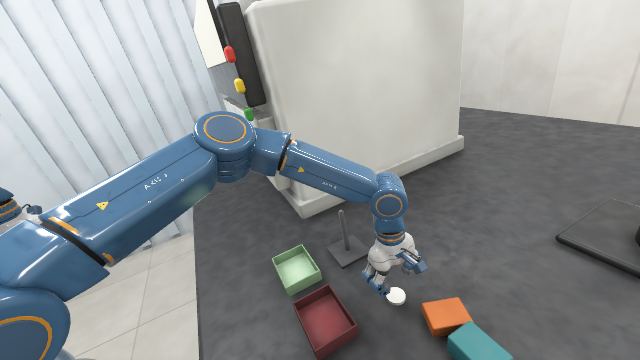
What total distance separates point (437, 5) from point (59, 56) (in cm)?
231.7

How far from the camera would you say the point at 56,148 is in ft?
6.194

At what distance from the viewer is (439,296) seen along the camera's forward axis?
0.596 m

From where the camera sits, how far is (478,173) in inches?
40.09

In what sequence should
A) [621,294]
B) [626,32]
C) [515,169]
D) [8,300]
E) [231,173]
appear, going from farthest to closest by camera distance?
[626,32] > [515,169] > [621,294] > [231,173] > [8,300]

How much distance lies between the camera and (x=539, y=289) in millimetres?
565

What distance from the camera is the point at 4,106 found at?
168.5 centimetres

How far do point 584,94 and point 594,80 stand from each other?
0.368 feet

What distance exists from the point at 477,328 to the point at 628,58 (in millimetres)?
2500

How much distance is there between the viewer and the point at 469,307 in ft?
1.837

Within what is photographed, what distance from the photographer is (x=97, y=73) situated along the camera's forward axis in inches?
72.70

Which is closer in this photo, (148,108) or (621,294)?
(621,294)

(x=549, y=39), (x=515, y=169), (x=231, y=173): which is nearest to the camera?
(x=231, y=173)

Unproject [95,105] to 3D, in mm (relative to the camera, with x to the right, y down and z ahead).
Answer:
(-1622, -538, 1877)

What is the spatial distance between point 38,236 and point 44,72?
2.254 metres

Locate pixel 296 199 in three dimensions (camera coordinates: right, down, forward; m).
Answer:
(-0.088, 0.073, 0.972)

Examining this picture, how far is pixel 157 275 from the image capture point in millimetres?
2050

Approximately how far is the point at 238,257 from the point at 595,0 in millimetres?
2835

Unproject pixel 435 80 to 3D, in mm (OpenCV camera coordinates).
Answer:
(453, -390, 1019)

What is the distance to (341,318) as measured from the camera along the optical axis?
0.589m

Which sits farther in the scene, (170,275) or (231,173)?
(170,275)

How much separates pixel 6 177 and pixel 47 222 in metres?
2.458

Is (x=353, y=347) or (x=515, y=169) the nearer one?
(x=353, y=347)
